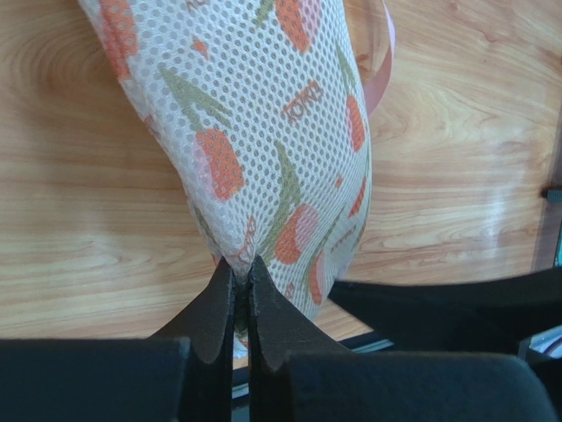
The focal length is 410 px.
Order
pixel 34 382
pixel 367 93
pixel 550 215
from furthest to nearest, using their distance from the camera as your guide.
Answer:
pixel 550 215, pixel 367 93, pixel 34 382

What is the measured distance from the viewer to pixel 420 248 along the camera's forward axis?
364 millimetres

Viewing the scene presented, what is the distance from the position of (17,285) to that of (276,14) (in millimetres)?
158

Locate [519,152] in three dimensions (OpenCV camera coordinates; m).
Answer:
(0.240, -0.060, 0.439)

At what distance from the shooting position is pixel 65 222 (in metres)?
0.183

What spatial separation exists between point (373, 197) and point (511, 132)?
201 millimetres

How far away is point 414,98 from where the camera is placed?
0.320 meters

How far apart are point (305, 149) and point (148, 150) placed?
91mm

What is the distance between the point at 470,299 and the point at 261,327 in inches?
5.67

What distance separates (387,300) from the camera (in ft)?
0.704

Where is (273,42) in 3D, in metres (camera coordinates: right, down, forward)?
(-0.003, -0.056, 0.137)

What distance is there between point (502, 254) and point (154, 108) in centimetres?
44.8

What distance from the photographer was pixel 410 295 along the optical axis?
0.207m

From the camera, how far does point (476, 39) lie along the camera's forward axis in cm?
35.5

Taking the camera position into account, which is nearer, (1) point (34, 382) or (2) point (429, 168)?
(1) point (34, 382)

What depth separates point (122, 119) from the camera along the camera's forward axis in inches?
7.52

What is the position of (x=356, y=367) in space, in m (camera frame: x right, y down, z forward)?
(0.006, 0.012, 0.033)

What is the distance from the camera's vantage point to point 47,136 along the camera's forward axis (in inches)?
6.78

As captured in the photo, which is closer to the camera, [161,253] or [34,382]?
[34,382]

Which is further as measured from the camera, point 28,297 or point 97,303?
point 97,303

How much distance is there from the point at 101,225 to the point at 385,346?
0.257 meters

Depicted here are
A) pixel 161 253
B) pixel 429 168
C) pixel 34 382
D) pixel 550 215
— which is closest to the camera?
pixel 34 382

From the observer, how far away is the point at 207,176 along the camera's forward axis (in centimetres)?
12.4
